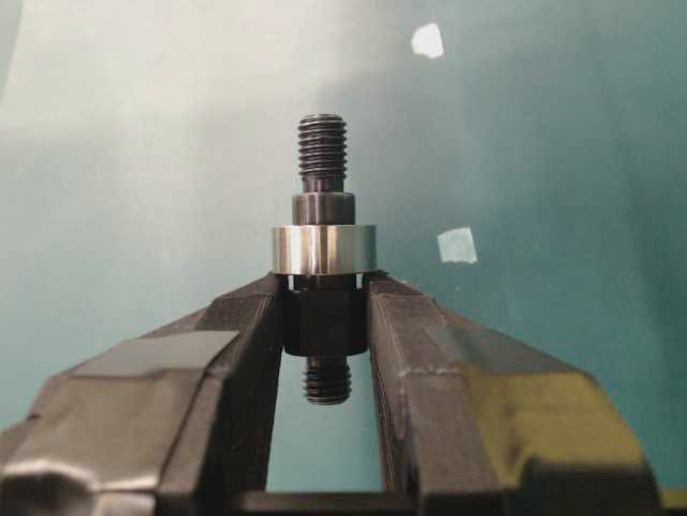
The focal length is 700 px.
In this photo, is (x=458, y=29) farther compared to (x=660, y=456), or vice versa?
(x=458, y=29)

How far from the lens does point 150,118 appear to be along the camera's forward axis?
25.1cm

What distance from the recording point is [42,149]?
251mm

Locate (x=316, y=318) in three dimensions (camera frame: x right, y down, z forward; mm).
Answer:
(-5, 11, 152)

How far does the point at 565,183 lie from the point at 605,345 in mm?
51

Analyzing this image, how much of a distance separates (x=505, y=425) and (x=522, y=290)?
14.4 centimetres

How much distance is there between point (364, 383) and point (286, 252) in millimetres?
69

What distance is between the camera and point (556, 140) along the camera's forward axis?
0.22 metres

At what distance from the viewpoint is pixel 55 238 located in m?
0.24

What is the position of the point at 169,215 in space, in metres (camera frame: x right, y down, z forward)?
(-0.057, -0.018, 0.235)

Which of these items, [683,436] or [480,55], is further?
[480,55]

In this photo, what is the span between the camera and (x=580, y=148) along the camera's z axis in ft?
0.71

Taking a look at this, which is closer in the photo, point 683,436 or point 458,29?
point 683,436

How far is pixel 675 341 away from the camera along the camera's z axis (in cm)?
20.0

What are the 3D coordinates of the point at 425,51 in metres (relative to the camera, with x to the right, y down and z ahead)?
(0.029, -0.073, 0.235)

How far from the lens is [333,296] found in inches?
5.98

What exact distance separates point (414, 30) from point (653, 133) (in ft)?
0.28

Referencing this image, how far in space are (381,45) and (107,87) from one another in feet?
0.34

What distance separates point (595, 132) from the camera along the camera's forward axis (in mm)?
215

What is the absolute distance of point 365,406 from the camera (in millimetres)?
205

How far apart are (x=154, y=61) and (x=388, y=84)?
90 mm
